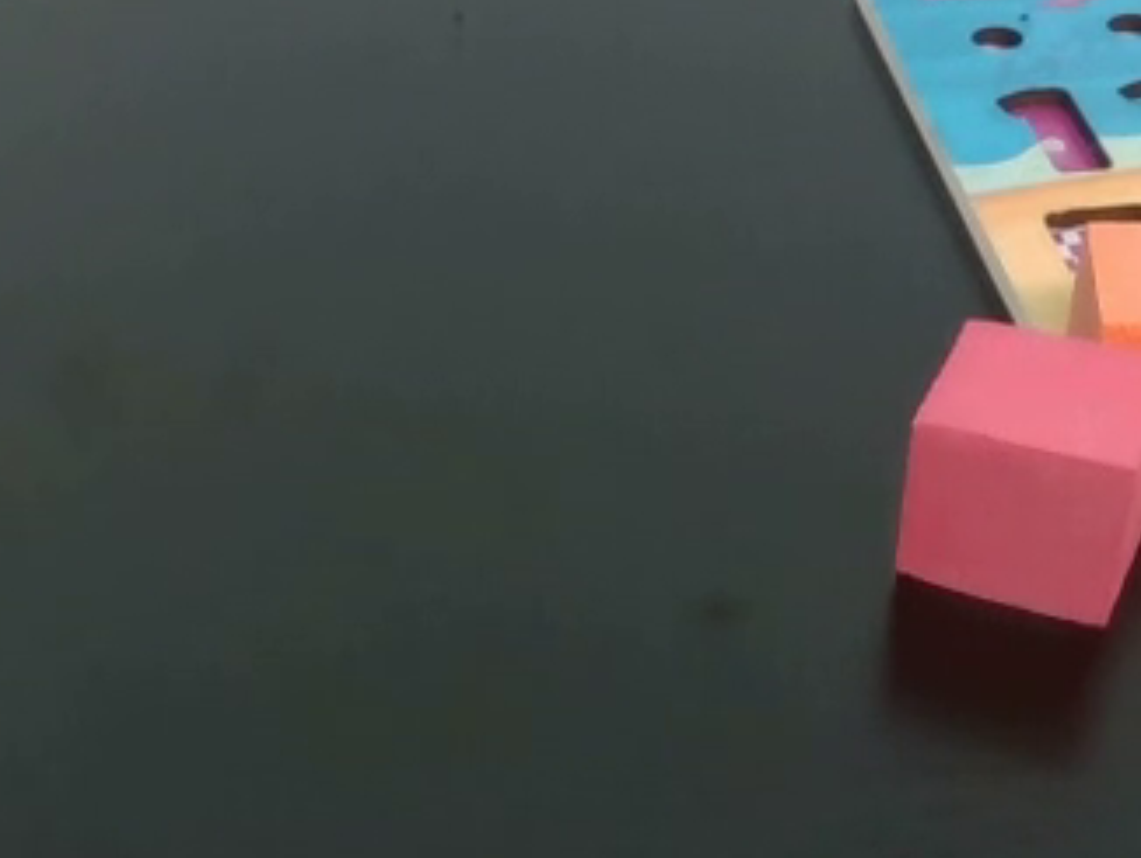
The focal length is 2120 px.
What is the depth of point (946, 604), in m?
0.34
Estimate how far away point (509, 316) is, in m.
0.41
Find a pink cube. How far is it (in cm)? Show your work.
Location: (1041, 432)
Opposite edges: (999, 599), (1064, 338)
Size in pixels = sqrt((1064 - 999)**2 + (599 - 338)**2) = 269 px
Actual size ~ 4.2 cm
Depth = focal length * actual size / size in pixels = 2120 * 4.2 / 269 = 33.1 cm
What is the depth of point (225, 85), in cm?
49.3
